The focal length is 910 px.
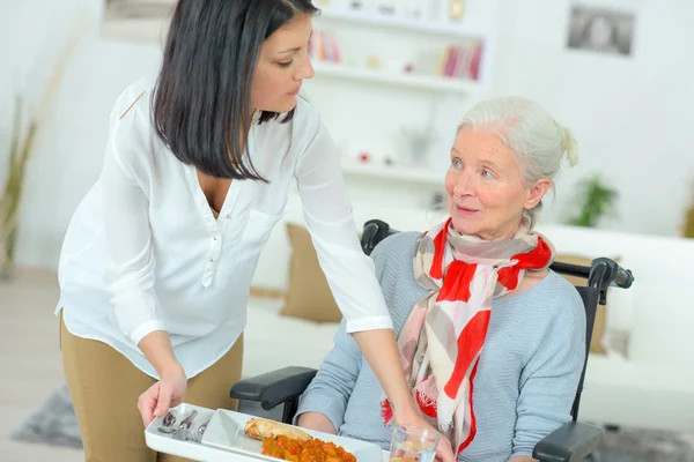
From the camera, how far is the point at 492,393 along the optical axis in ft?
5.84

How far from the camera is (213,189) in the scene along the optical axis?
160 cm

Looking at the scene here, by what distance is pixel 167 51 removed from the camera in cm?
144

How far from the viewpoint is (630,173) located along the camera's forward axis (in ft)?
18.5

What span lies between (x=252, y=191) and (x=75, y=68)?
4654mm

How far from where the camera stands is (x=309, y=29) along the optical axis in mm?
1437

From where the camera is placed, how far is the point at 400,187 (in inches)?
225

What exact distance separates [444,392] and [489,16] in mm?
4231

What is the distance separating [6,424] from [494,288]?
2057 millimetres

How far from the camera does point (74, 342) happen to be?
162 centimetres

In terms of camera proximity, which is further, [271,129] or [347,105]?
[347,105]

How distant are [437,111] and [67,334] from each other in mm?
4272

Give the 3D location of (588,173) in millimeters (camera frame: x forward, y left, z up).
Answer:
(5602, -1479, 351)

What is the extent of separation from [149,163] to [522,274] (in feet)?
2.61

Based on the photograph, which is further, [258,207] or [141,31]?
[141,31]

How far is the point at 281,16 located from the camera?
1.37 metres

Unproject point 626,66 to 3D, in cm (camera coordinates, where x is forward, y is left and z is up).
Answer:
(564, -173, 102)

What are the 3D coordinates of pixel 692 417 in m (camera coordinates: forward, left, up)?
(3.25, -1.23, -0.67)

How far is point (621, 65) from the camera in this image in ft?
18.5

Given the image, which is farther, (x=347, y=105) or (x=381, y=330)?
(x=347, y=105)

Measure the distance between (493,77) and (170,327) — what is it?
4316mm
